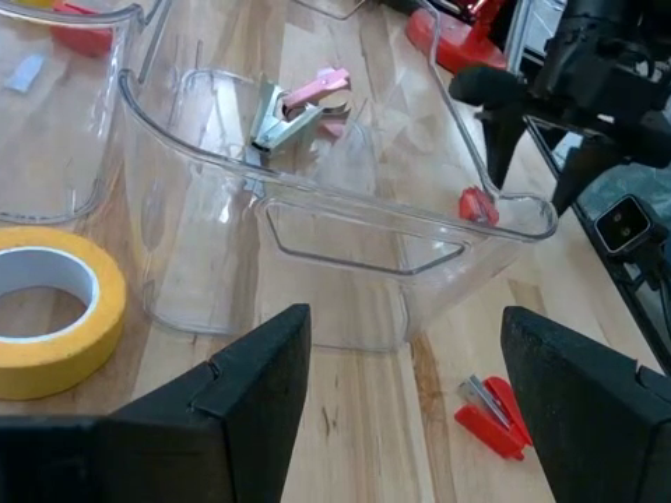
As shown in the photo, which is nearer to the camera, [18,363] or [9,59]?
[18,363]

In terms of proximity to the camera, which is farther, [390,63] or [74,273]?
[390,63]

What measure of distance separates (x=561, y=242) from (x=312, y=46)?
343mm

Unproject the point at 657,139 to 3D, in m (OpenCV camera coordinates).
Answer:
(0.256, -0.089, 0.339)

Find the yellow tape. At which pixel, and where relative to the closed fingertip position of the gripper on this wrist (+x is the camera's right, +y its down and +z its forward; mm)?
(20, 303), offset (-149, 2, 88)

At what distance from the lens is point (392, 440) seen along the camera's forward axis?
0.217 m

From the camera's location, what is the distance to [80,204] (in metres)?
0.250

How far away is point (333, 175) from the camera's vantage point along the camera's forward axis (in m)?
0.361

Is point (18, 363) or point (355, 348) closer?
point (18, 363)

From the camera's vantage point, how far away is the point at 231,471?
6.2 cm

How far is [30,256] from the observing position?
19.1cm

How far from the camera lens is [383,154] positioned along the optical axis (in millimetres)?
413

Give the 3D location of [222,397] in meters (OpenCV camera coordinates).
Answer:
(-0.016, 0.020, 0.064)

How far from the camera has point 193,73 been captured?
38.2cm

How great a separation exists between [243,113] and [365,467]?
0.277 metres

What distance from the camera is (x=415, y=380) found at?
248 millimetres

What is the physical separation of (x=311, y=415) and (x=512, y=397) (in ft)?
0.383

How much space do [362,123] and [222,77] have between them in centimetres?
13.2
